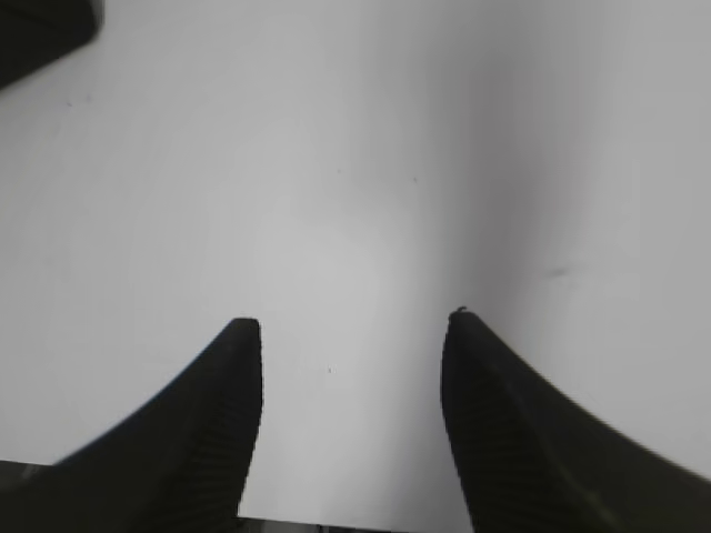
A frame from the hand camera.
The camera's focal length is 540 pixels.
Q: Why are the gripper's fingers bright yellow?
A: They aren't yellow; they're black.
Q: How far is point (230, 375) from me, looking through this camera?
A: Looks like 9.4 cm.
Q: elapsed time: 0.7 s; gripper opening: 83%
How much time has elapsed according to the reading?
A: 0.7 s
Q: Is point (98, 424) further away from the camera than point (242, 194)? Return a boolean.
A: true
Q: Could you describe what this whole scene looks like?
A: The view is filled mostly by a plain, pale surface with a few small dark specks and a soft grey shadow or reflection running down it. Two dark gripper fingers reach in from the bottom, and a blurry dark shape sits in the top left corner. A darker area shows past the surface's edge at the bottom.
Q: From where this photo was taken, how far away is point (514, 218)?
A: Around 30.4 cm.
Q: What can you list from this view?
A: Two dark gripper fingers, a pale surface with small specks, and a dark shape in the top left corner.
Q: Along the viewing direction, how far away is the point at (39, 27)?
A: Its depth is about 24.3 cm.
